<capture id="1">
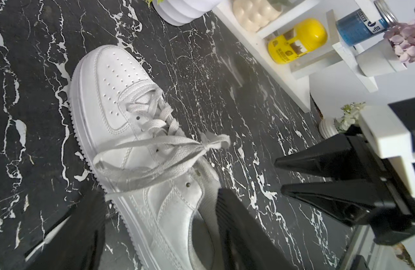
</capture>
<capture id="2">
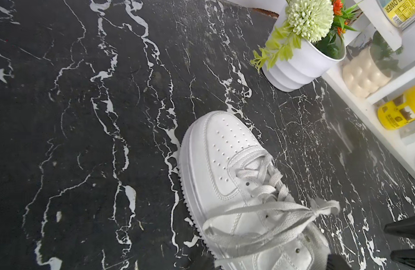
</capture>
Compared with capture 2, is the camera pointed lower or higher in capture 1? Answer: lower
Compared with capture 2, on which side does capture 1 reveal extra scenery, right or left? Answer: right
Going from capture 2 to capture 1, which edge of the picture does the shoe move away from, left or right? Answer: right
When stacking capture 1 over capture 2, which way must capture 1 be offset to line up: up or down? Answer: down
